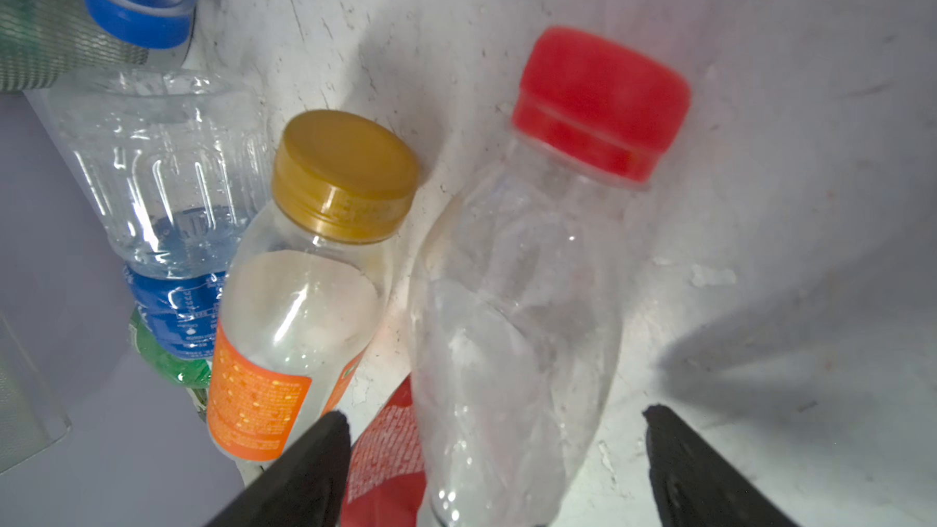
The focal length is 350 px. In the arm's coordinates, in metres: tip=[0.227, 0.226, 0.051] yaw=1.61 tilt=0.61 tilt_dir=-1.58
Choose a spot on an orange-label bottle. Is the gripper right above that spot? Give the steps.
Orange-label bottle: at (254, 398)
Going straight down, the gripper lands at: (489, 425)
Gap right in the image ≈ -0.089 m
Gap up in the image ≈ -0.025 m (as if seen from straight overhead; perspective puts the point's pixel above the landing spot)
Image right, in the arm's axes = (cos(yaw), sin(yaw)) = (cos(1.61), sin(1.61)) = (-0.039, 0.999)
Image up, in the arm's axes = (-sin(yaw), cos(yaw)) = (-0.999, -0.039)
Move = gap right × image right + gap up × image up = -0.089 × (-0.039, 0.999) + (-0.025) × (-0.999, -0.039) = (0.028, -0.088) m
New position = tip + move = (0.227, 0.226) + (0.028, -0.088) = (0.255, 0.138) m
Distance to move = √(0.028² + (-0.088)²) = 0.092 m
Lined up (within 0.02 m)? 0.092 ≥ 0.02, so no
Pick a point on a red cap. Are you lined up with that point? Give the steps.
Red cap: at (594, 107)
Going straight down, the gripper lands at: (489, 425)
Gap right in the image ≈ 0.016 m
Gap up in the image ≈ 0.077 m
Image right, in the arm's axes = (cos(yaw), sin(yaw)) = (cos(1.61), sin(1.61)) = (-0.039, 0.999)
Image up, in the arm's axes = (-sin(yaw), cos(yaw)) = (-0.999, -0.039)
Move = gap right × image right + gap up × image up = 0.016 × (-0.039, 0.999) + 0.077 × (-0.999, -0.039) = (-0.078, 0.013) m
New position = tip + move = (0.227, 0.226) + (-0.078, 0.013) = (0.149, 0.239) m
Distance to move = √((-0.078)² + 0.013²) = 0.079 m
Lined up (within 0.02 m)? 0.079 ≥ 0.02, so no
